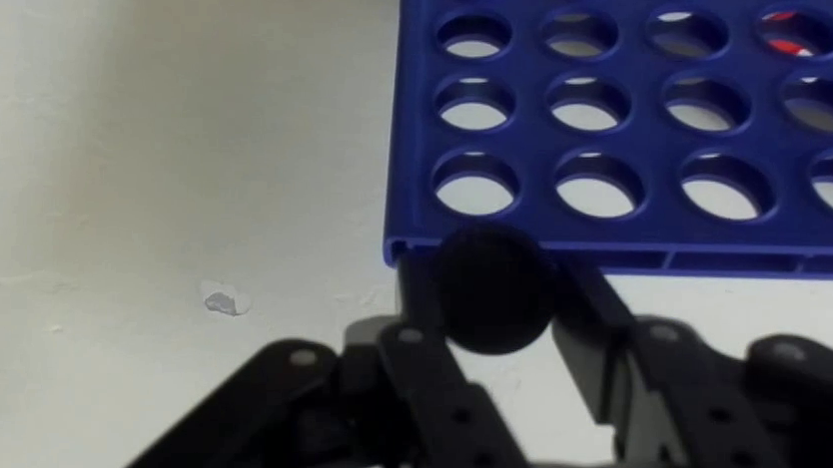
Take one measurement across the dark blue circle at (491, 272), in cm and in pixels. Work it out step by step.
True size ≈ 2.9 cm
Edges: (481, 225), (510, 352)
Size in pixels = √((510 − 481)² + (352 − 225)²) = 130 px
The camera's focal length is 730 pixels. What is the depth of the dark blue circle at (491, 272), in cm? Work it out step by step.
Distance from the camera = focal length × true size / size in pixels = 730 × 2.9 / 130 = 16.3 cm
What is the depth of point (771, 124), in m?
0.215
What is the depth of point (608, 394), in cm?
13.6
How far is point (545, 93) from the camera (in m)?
0.224
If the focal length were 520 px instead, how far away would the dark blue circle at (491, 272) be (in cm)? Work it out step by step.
Distance from the camera = focal length × true size / size in pixels = 520 × 2.9 / 130 = 11.6 cm
